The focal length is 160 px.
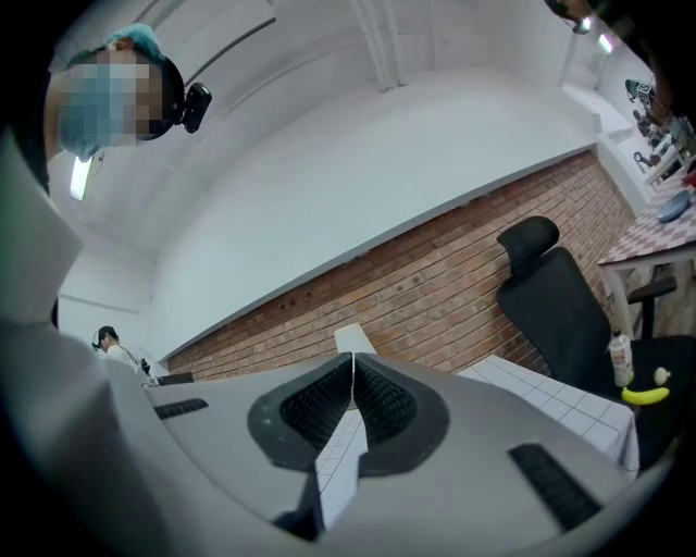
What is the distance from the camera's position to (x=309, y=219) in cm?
84.3

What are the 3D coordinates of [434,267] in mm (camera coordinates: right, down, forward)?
(389, -36, 724)

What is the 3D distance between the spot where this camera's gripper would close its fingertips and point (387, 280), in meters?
0.696

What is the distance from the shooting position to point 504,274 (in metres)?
0.608

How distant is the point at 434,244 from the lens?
74.8 centimetres

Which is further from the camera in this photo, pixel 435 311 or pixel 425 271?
pixel 425 271

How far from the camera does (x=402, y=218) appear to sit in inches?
26.81

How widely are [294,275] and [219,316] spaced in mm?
668

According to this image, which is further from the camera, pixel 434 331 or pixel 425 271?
pixel 425 271

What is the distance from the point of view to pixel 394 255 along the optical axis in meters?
0.798

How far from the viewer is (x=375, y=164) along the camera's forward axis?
80.6 cm

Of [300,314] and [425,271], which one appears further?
[300,314]

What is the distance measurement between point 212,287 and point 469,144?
75.26 inches

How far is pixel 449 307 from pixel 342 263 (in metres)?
0.568

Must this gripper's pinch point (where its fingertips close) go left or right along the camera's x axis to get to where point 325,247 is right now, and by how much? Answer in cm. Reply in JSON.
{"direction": "left", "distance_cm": 11.5}

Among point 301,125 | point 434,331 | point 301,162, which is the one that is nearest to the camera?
point 434,331

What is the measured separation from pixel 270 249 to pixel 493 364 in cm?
118.3

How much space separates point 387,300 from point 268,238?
76.2 cm

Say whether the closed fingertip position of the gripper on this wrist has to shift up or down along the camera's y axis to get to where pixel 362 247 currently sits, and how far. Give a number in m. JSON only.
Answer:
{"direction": "up", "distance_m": 0.178}

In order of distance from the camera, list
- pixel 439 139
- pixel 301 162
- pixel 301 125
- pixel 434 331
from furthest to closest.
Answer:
1. pixel 301 125
2. pixel 301 162
3. pixel 439 139
4. pixel 434 331

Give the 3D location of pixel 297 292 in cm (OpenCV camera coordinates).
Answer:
(-31.1, 10.0, 91.6)

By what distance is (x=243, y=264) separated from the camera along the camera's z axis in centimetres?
92.9

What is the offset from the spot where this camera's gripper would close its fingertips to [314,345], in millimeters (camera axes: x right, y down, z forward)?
(-184, 315, 699)

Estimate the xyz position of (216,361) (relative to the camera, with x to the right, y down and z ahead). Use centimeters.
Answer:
(-107.8, 69.8, 100.8)

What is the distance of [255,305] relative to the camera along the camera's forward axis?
86.9cm

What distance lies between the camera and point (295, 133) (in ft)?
3.919

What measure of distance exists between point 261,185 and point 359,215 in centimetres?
91.7
